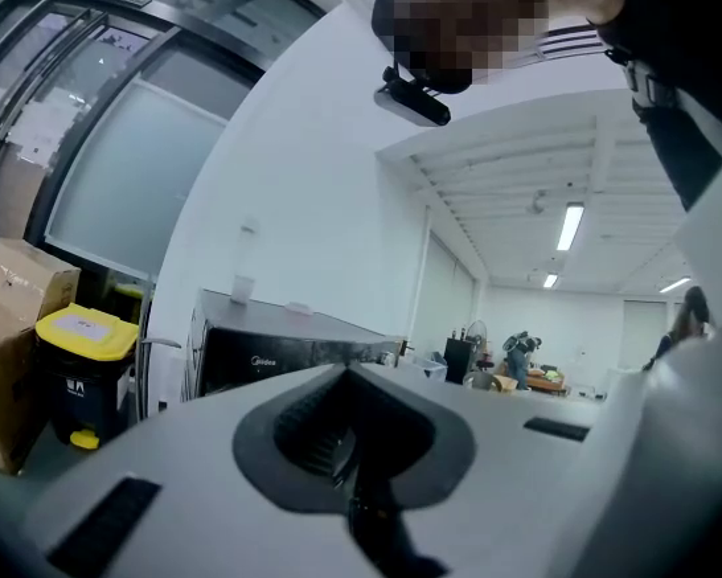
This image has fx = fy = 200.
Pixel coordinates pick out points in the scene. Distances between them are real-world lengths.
Next, the distance between the spot at pixel (327,224) and the spot at pixel (403,216).
3 ft
What's the depth to the spot at pixel (479,300)?
Options: 35 ft | 73 ft | 154 ft | 17 ft
17 ft
what depth is the spot at pixel (403,216) at
Options: 3 ft | 7 ft | 13 ft | 2 ft
7 ft
Could you estimate how much farther the spot at pixel (434,246) is from the camera than the spot at pixel (366,229)?
Options: 4 ft | 3 ft
4 ft
is the spot at pixel (470,171) nearer to camera compared to the spot at pixel (327,224)
Options: Yes | No
No
how far away is the spot at pixel (488,150) from the camera in this shot
Options: 49 ft | 22 ft | 5 ft | 10 ft
5 ft
Find the real distance, not the image one, between the spot at pixel (470,171) and the spot at pixel (479,300).
Options: 21 ft | 9 ft | 14 ft
14 ft
If you measured straight from the spot at pixel (488,150) to the spot at pixel (366,229) with a ruler, what would you get?
Options: 5 ft | 3 ft | 2 ft
5 ft
